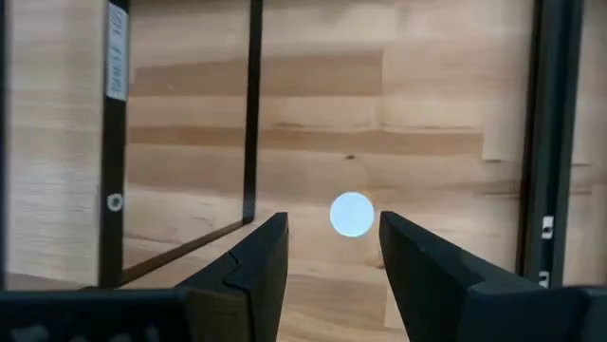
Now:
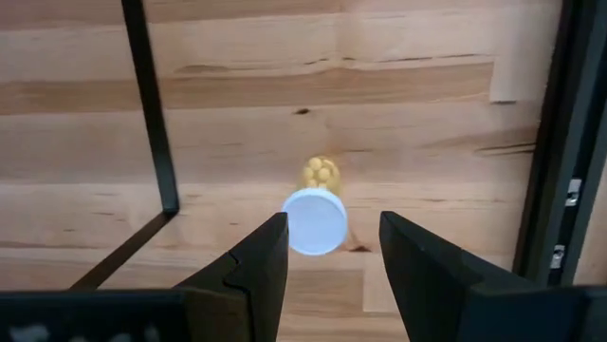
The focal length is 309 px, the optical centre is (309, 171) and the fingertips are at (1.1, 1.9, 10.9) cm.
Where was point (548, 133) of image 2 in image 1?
[526, 185]
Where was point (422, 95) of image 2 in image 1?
[434, 152]
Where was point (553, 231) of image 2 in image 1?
[536, 258]
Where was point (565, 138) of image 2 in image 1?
[535, 185]
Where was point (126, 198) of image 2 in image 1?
[218, 208]
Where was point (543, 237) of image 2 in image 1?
[529, 263]
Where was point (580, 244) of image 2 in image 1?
[561, 272]
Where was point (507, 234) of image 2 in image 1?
[505, 264]
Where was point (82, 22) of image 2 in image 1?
[221, 93]
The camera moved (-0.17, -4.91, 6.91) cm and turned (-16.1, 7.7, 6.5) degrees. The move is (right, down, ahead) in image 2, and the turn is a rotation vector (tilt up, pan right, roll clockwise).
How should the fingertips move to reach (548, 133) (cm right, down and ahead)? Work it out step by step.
Same point in image 1: (526, 185)
Lens distortion: small
Corrected for the turn = (526, 185) rotated by (16.1, -7.7, -6.5) degrees = (471, 78)
Shift in x = 471 − 548 = -77 px
Pixels from centre = 471 − 309 = 162 px
Depth = (focal length × move right − pixels from centre × move ahead) / shift = (309 × (-0.17) − 162 × 6.91) / (-77) = (-52.53 − 1119.42) / (-77) = -1171.95 / (-77) = 15.2 cm
Right of the camera ≈ 12.0 cm
Down from the camera ≈ -1.9 cm
Offset = (right, down, depth) − fingertips = (12.0, -1.9, 15.2) − (1.1, 1.9, 10.9) = (10.9, -3.8, 4.3) cm
Would the fingertips close on that exact spot? no
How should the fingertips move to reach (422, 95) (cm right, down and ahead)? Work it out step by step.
Same point in image 1: (434, 152)
Lens distortion: small
Corrected for the turn = (434, 152) rotated by (16.1, -7.7, -6.5) degrees = (386, 51)
Shift in y = 51 − 95 = -44 px
Pixels from centre = 51 − 171 = -120 px
Depth = (focal length × move down − pixels from centre × move ahead) / shift = (309 × (-4.91) − (-120) × 6.91) / (-44) = (-1517.19 − (-829.2)) / (-44) = -687.99 / (-44) = 15.6 cm
Right of the camera = (x − centre x) × depth / focal length = (422 − 309) × 15.6 / 309 = 5.7 cm
Down from the camera = (y − centre y) × depth / focal length = (95 − 171) × 15.6 / 309 = -3.8 cm
Offset = (right, down, depth) − fingertips = (5.7, -3.8, 15.6) − (1.1, 1.9, 10.9) = (4.6, -5.7, 4.7) cm
Would the fingertips close on that exact spot? no
